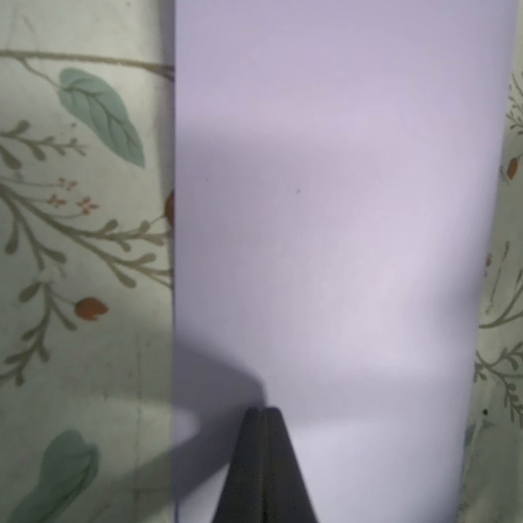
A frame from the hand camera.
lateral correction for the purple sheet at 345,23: Right.
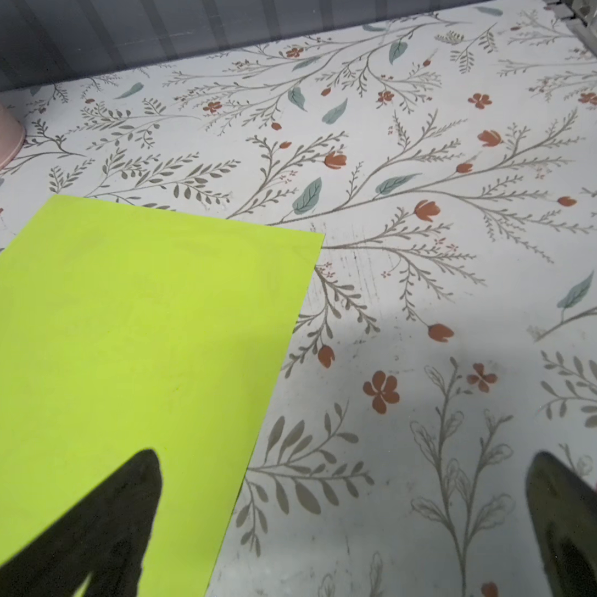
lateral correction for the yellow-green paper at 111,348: Left.
